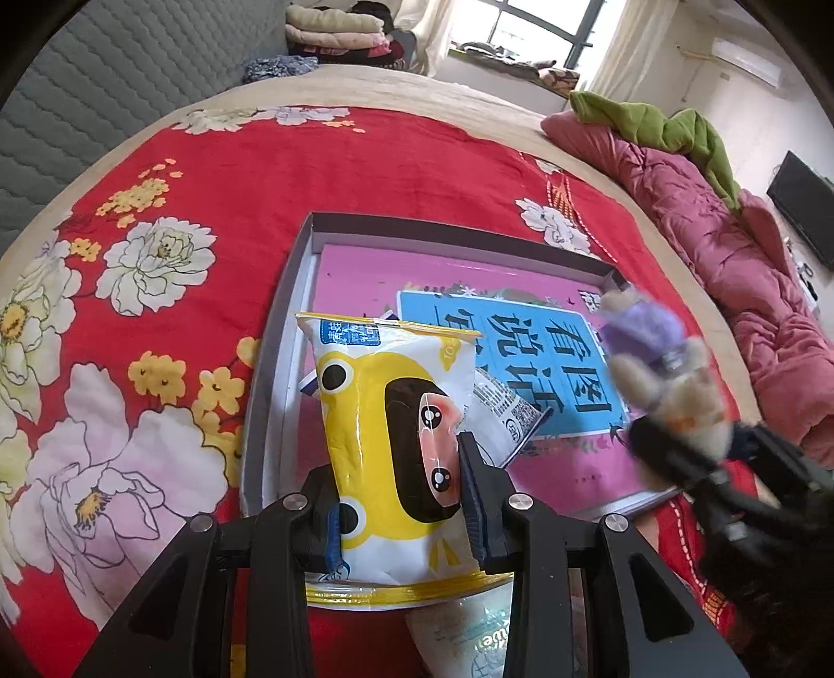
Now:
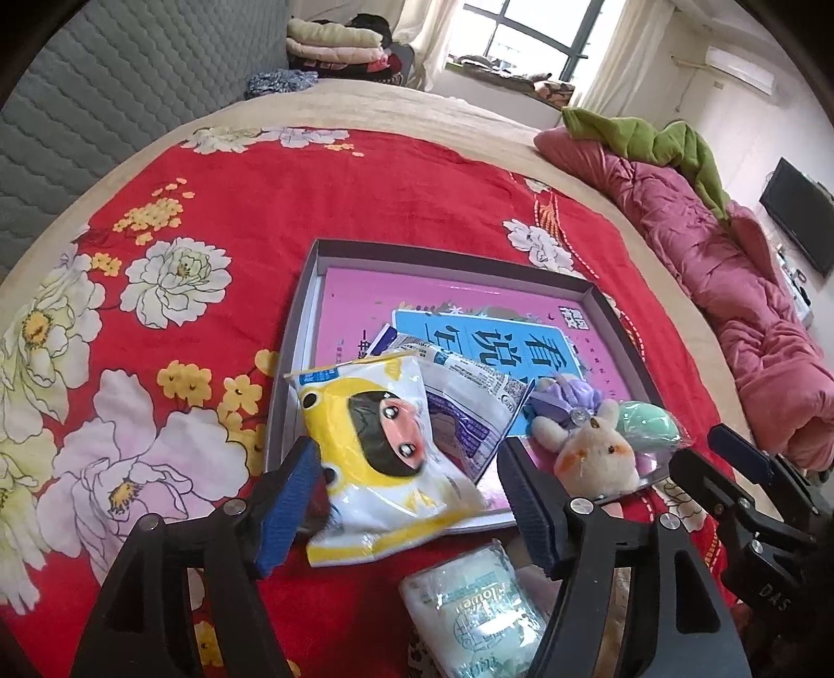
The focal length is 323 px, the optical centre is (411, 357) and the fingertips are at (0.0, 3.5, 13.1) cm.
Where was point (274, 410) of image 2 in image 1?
[254, 409]
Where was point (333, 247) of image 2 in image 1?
[329, 222]
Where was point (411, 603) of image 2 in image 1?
[422, 640]
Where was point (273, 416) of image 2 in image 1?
[252, 417]
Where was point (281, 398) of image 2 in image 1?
[262, 395]
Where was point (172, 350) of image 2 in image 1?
[146, 340]
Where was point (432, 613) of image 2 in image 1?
[446, 652]
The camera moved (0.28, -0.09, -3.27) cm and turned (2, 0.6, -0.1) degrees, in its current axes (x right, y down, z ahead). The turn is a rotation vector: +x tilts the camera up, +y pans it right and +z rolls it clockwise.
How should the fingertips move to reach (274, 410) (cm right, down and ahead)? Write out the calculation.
In image 1: (254, 409)
Lens distortion: too large to triangulate
Depth by eye: about 15.3 cm
Right of the camera: about -7.0 cm
Down from the camera: about 2.7 cm
Offset = (right, down, depth) - fingertips = (-7.0, 2.7, 15.3) - (0.0, 3.5, 13.1) = (-7.0, -0.8, 2.2) cm
Between the fingers? no
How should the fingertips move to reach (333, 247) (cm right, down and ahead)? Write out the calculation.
In image 1: (329, 222)
Lens distortion: too large to triangulate
Depth by eye: about 26.0 cm
Right of the camera: about -6.7 cm
Down from the camera: about -9.4 cm
Offset = (right, down, depth) - fingertips = (-6.7, -9.4, 26.0) - (0.0, 3.5, 13.1) = (-6.7, -12.9, 12.9) cm
Between the fingers? no
